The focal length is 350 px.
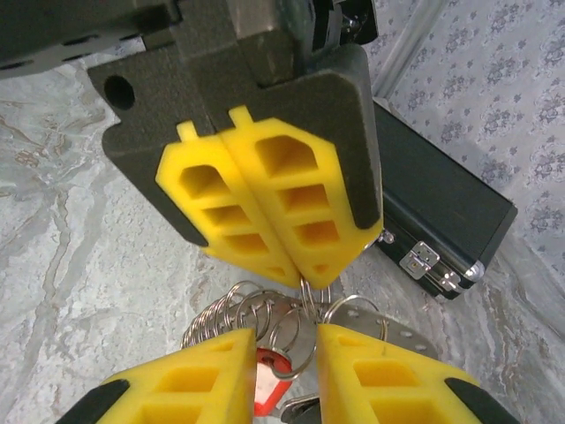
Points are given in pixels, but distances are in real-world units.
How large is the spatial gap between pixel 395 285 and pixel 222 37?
0.36 m

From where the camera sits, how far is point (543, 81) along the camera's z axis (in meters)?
0.54

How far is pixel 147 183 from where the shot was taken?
0.236ft

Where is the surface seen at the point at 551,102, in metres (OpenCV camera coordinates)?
(0.418, -0.171, 0.534)

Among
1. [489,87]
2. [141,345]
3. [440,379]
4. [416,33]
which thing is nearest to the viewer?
[440,379]

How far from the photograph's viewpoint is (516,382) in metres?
0.33

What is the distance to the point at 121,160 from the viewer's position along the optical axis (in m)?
0.07

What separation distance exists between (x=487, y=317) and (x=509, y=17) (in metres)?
0.51

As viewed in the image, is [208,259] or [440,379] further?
[208,259]

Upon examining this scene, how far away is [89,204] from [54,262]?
0.06 metres

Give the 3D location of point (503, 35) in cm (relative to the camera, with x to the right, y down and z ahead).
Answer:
(37.9, -30.4, 58.7)

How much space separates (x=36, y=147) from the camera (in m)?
0.32

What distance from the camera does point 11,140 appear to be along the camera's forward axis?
1.053ft

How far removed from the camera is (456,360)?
1.069 ft

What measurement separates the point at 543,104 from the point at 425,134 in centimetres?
21.4

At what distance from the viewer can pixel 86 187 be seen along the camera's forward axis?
0.31m

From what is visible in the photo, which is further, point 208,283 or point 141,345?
point 208,283

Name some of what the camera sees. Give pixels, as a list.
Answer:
- red tag (267, 389)
